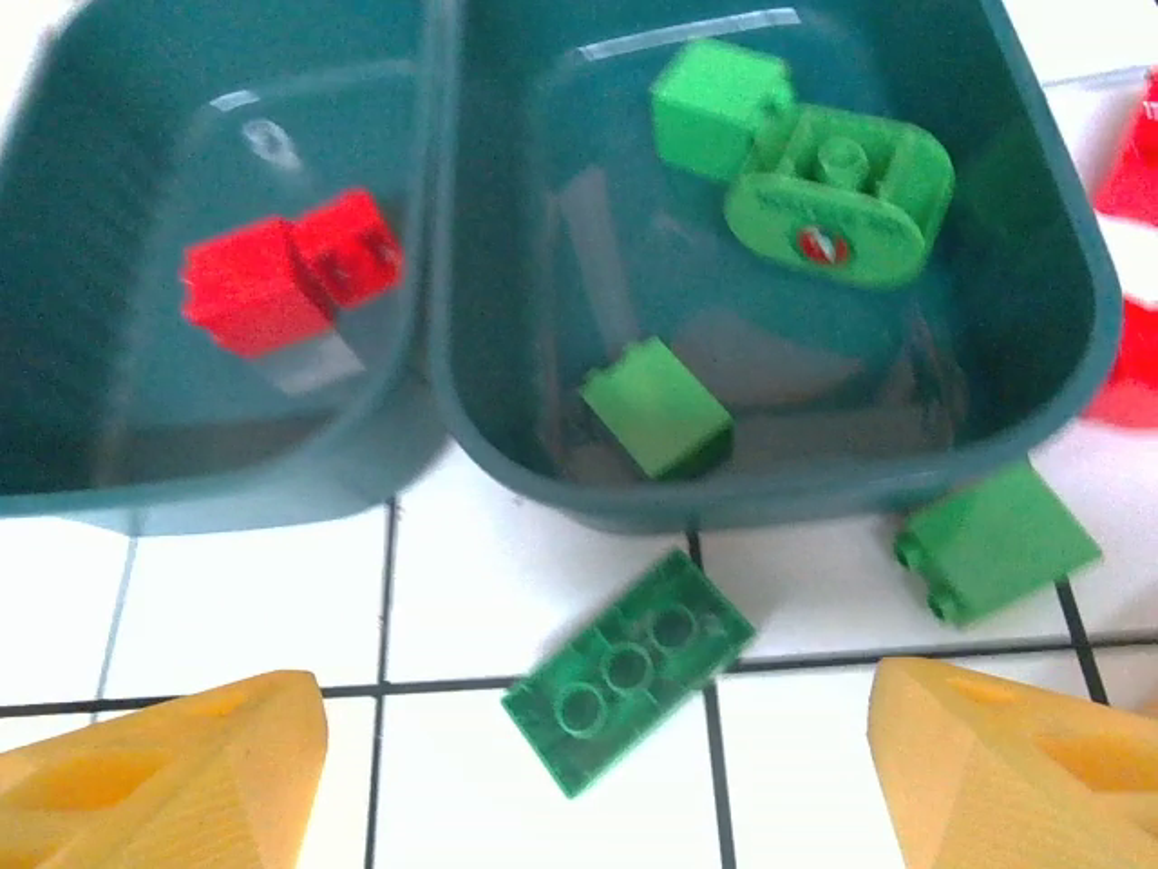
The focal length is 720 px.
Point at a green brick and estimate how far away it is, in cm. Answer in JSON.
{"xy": [997, 538], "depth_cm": 19.0}
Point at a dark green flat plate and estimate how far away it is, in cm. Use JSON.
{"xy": [626, 670], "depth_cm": 18.8}
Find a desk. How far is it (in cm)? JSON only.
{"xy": [252, 582], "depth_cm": 24.1}
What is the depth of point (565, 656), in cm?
19.2
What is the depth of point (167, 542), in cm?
25.3
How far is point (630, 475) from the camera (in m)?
0.23
